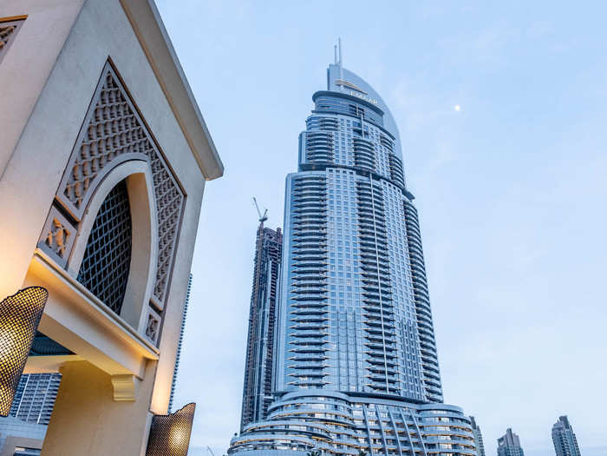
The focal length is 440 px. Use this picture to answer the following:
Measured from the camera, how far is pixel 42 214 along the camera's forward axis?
14.2 ft

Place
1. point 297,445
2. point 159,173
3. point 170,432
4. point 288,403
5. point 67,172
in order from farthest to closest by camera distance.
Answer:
point 288,403 > point 297,445 > point 159,173 > point 170,432 > point 67,172

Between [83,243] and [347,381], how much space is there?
256 feet

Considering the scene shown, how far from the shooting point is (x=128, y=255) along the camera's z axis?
22.9 ft

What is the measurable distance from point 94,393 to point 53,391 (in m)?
79.4

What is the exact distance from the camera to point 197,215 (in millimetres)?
8664

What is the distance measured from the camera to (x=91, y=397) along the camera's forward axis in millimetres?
6730

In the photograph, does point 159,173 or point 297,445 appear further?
point 297,445

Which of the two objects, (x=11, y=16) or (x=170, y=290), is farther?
(x=170, y=290)

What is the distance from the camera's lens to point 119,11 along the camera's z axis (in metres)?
5.99

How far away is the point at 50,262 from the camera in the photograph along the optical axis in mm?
4473

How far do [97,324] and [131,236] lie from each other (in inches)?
68.5

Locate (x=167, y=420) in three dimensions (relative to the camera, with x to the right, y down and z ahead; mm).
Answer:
(-1943, 2756, 6344)

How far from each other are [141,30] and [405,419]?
3144 inches

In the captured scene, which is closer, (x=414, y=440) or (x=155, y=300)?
(x=155, y=300)

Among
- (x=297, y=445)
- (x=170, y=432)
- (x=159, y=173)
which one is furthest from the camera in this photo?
(x=297, y=445)

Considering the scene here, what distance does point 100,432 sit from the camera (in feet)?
21.1

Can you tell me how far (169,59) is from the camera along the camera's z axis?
7074 mm

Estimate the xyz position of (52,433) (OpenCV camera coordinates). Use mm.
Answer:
(-3819, 3127, 6742)

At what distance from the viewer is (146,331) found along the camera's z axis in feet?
22.2

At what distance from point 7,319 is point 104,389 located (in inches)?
144

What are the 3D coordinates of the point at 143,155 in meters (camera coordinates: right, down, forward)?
(-2.43, -1.09, 6.74)

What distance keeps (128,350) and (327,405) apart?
6791 centimetres
